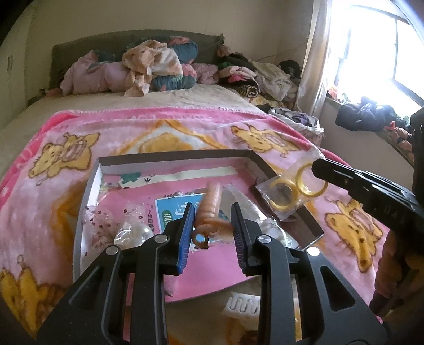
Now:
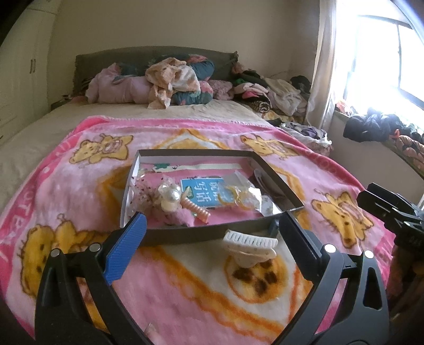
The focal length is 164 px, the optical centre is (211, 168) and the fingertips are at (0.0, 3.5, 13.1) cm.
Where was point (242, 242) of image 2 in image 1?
[252, 312]
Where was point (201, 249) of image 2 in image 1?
[193, 315]
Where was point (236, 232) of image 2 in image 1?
[243, 295]
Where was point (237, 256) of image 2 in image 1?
[244, 319]
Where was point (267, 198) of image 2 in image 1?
[274, 223]
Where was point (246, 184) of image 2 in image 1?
[245, 201]
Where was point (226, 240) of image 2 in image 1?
[228, 310]
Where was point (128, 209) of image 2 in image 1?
[83, 262]
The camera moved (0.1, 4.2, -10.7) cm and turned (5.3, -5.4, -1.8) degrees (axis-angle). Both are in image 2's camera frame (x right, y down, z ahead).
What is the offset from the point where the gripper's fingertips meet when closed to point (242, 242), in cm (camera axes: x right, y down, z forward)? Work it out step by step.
Match in image 1: (252, 312)
Lens distortion: too large to triangulate
Estimated depth ≈ 18.9 cm
Right of the camera ≈ 3.9 cm
Down from the camera ≈ 9.3 cm
From the fingertips = (right, down, depth) - fingertips = (3.9, 9.3, 18.9) - (0.0, 3.5, 13.1) = (3.9, 5.8, 5.8) cm
Would the fingertips close on that exact spot? no
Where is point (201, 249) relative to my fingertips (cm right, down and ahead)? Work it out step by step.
Match in image 1: (193, 315)
Lens distortion: too large to triangulate
Estimated depth ≈ 20.8 cm
Right of the camera ≈ -1.4 cm
Down from the camera ≈ 11.3 cm
From the fingertips = (right, down, depth) - fingertips = (-1.4, 11.3, 20.8) - (0.0, 3.5, 13.1) = (-1.4, 7.8, 7.7) cm
Would the fingertips close on that exact spot? no
